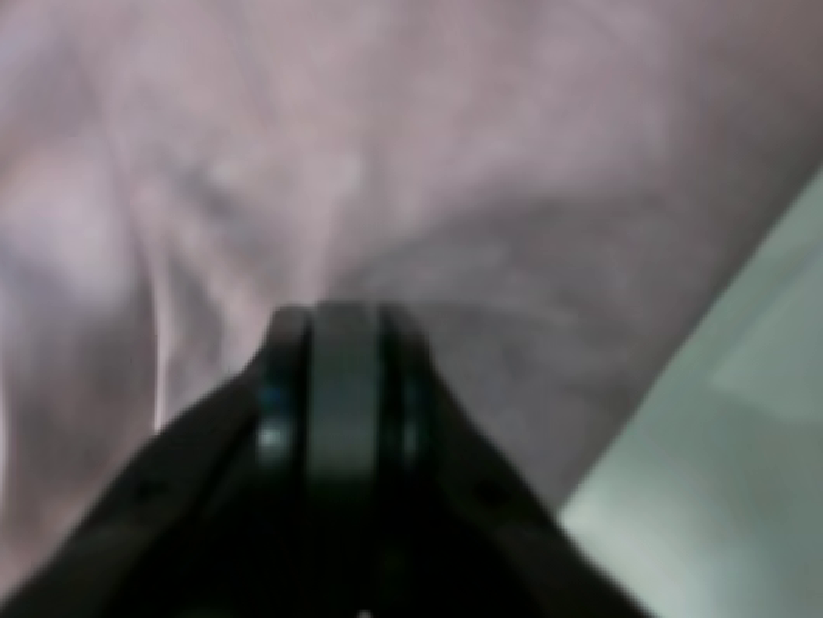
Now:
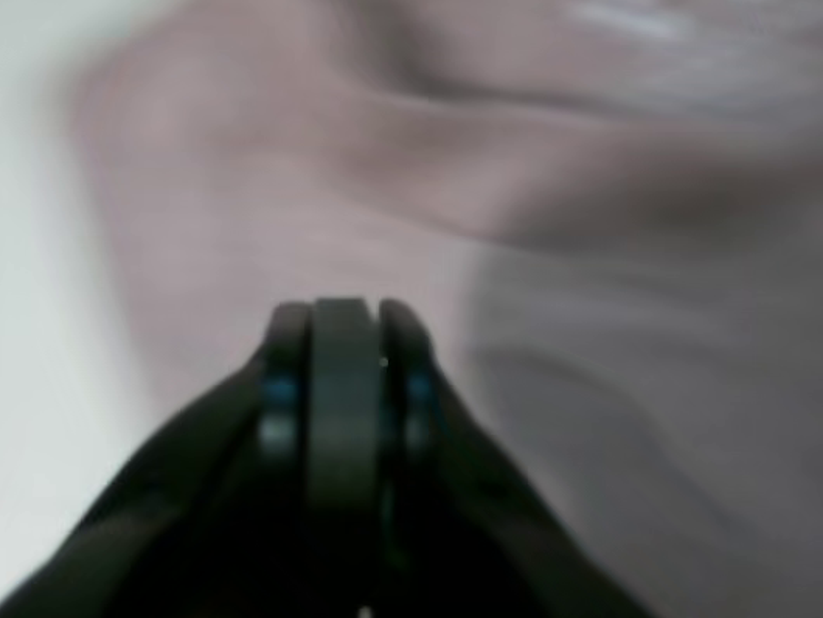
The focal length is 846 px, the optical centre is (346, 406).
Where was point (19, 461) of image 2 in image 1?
out of view
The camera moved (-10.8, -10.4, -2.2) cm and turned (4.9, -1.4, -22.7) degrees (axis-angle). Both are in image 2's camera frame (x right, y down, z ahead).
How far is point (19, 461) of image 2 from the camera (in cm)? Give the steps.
In image 1: out of view, so can't triangulate
Estimated depth: about 23.0 cm
